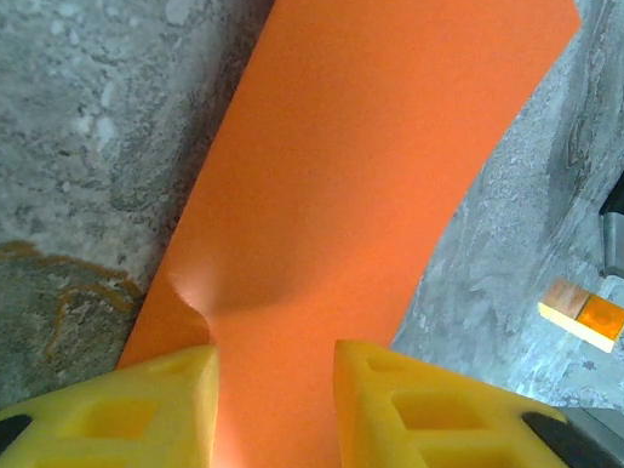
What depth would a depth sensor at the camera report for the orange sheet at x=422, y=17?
93 mm.
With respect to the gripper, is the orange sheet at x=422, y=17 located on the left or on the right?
Right.
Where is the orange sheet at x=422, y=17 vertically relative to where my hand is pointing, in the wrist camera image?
Up by 62 mm.
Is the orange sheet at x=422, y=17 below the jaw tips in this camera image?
No.
